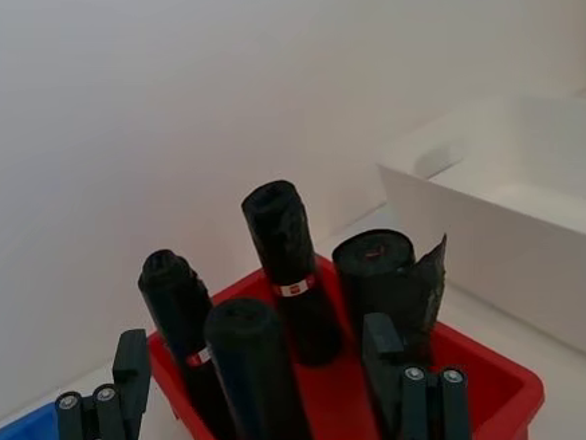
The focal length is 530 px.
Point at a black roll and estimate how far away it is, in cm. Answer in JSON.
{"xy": [246, 337], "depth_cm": 26.2}
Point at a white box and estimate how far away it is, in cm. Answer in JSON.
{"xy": [541, 187], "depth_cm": 57.1}
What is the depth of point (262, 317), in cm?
27.0
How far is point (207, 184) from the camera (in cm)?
54.1
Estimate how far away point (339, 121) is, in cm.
60.2
